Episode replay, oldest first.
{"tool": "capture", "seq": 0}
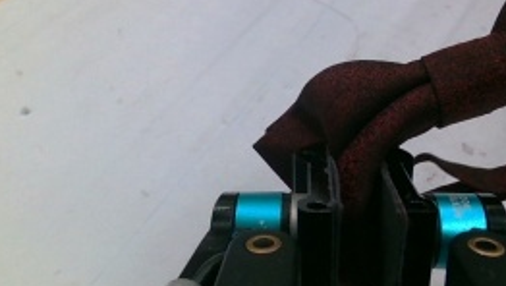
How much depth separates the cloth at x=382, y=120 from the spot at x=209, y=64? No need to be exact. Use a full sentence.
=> From the camera, the spot at x=209, y=64 is more distant than the cloth at x=382, y=120 by 219 mm.
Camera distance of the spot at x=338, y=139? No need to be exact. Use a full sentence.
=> In this image, the depth of the spot at x=338, y=139 is roughly 87 mm.
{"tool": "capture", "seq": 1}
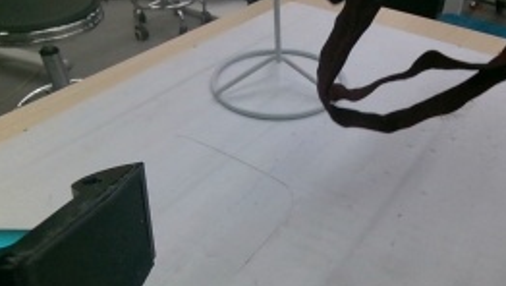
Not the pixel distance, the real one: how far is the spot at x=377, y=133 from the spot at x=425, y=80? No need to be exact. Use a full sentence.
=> The spot at x=425, y=80 lies at a distance from the spot at x=377, y=133 of about 118 mm.
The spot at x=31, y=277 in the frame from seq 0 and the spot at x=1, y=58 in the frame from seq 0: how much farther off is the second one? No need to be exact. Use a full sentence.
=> How much farther the spot at x=1, y=58 in the frame from seq 0 is than the spot at x=31, y=277 in the frame from seq 0 from the camera: 78 mm.
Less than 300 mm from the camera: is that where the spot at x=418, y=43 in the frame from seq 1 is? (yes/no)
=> no
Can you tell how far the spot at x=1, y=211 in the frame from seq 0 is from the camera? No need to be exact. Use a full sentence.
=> The photo places the spot at x=1, y=211 in the frame from seq 0 at a depth of 256 mm.
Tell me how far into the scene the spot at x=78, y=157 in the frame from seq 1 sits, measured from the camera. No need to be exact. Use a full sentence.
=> The scene depth at the spot at x=78, y=157 in the frame from seq 1 is 353 mm.
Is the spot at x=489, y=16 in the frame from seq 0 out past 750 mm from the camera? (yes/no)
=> no
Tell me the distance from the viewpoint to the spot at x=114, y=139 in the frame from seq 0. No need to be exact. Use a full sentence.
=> The spot at x=114, y=139 in the frame from seq 0 has a depth from the camera of 275 mm.
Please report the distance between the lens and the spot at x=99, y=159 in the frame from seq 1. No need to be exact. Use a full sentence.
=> Measured from the camera, the spot at x=99, y=159 in the frame from seq 1 is 350 mm away.
